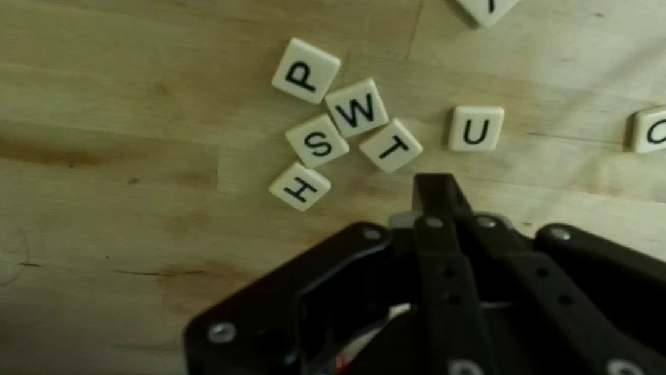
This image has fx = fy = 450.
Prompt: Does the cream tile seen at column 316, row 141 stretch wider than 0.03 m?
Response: no

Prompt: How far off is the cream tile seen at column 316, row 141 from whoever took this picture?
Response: about 0.171 m

